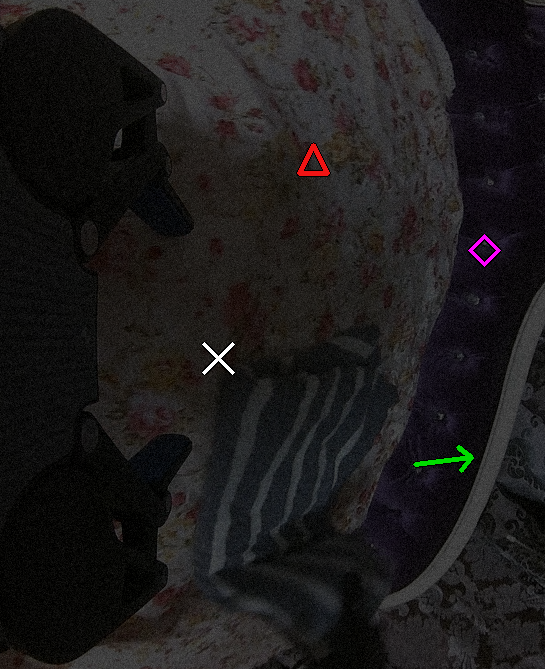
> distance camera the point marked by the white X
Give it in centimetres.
18.3 cm
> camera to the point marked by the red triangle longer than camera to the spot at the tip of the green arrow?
No
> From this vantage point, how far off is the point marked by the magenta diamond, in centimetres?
42.6 cm
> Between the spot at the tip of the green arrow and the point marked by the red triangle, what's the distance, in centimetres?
48.8 cm
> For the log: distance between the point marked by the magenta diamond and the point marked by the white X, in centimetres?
45.1 cm
